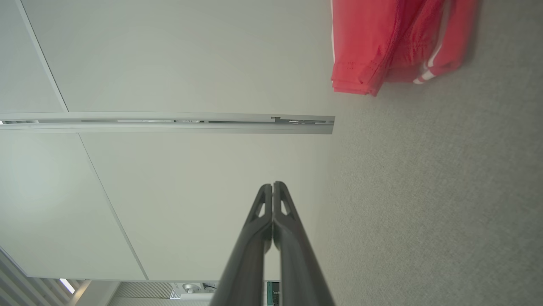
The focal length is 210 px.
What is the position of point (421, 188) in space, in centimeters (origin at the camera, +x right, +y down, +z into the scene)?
(14.3, 3.5, 19.4)

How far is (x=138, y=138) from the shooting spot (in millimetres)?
612

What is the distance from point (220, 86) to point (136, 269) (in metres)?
0.908

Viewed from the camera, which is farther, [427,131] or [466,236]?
[427,131]

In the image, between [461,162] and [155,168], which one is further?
[155,168]

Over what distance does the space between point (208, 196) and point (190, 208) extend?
3.65 inches

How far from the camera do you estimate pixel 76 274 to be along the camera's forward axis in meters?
0.938

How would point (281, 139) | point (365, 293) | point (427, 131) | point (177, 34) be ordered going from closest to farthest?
point (427, 131)
point (365, 293)
point (177, 34)
point (281, 139)

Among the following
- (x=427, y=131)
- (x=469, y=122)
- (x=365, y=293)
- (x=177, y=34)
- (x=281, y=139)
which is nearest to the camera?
(x=469, y=122)

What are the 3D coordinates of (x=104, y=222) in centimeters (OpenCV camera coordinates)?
(-62.4, 26.7, 77.3)

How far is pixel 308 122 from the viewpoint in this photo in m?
0.591

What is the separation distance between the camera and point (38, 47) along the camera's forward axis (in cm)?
48.7

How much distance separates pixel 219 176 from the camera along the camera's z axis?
675 millimetres

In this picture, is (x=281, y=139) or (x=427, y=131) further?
(x=281, y=139)

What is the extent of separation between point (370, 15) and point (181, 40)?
449mm

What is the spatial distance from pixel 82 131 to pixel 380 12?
0.766 meters

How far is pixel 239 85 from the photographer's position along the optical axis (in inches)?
21.30

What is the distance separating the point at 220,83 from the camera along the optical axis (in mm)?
538

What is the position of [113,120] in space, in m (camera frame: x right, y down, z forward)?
(-0.439, -0.087, 0.582)

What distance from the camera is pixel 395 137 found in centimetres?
23.3

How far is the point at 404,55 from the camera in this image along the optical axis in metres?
0.173

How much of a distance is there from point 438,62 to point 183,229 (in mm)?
859

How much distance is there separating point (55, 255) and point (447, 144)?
4.515ft
